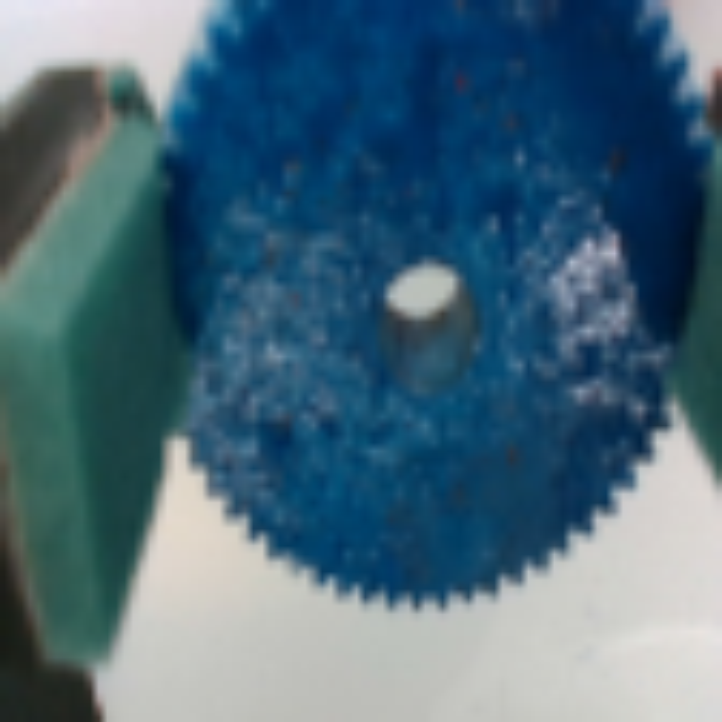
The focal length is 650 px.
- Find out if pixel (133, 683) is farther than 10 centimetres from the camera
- Yes.
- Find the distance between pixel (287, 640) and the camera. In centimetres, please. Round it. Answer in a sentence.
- Pixel (287, 640) has a depth from the camera of 33 centimetres.
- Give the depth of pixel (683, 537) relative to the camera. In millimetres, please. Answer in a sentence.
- Along the camera's viewing axis, pixel (683, 537) is 334 millimetres out.
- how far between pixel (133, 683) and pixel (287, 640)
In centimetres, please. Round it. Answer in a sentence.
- Pixel (133, 683) and pixel (287, 640) are 9 centimetres apart.
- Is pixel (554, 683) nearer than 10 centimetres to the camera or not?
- No.
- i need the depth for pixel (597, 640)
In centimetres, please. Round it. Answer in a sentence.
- From the lens, pixel (597, 640) is about 33 centimetres away.
